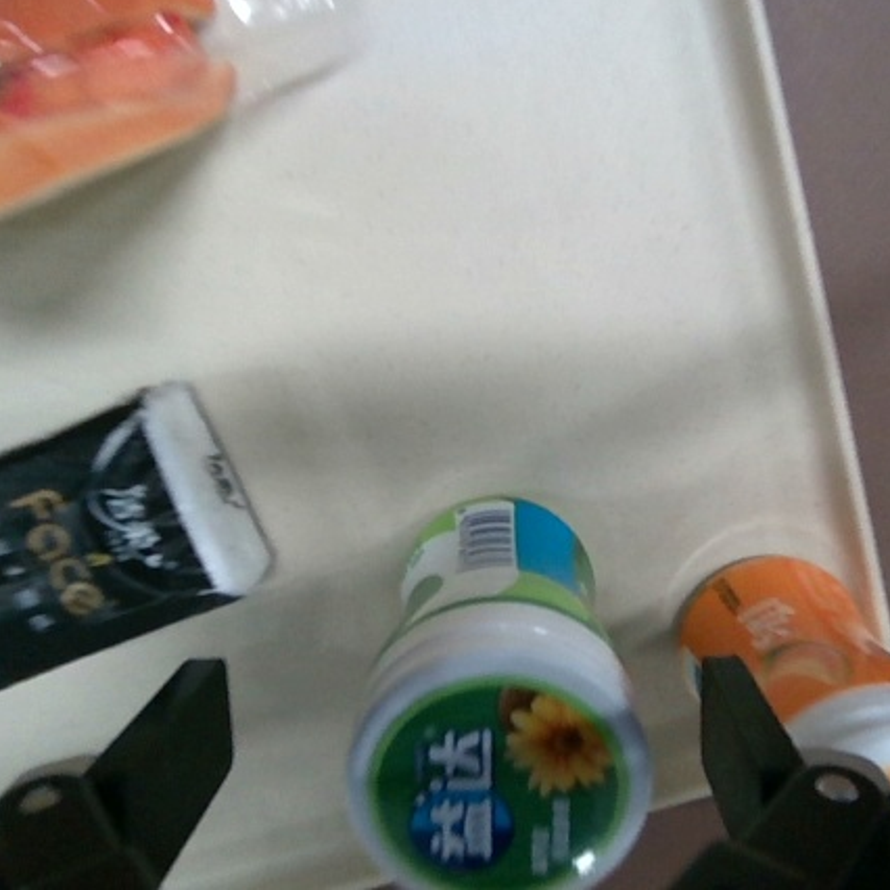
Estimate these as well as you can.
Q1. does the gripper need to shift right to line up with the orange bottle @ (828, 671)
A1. Yes

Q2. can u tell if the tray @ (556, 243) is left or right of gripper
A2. right

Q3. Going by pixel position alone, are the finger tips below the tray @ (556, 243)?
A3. Yes

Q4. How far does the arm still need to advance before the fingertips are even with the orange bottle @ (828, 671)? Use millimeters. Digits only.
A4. 17

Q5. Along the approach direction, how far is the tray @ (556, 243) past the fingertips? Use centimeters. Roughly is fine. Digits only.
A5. 6

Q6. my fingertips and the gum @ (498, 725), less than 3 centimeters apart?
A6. Yes

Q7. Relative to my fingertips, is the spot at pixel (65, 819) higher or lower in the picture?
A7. Lower

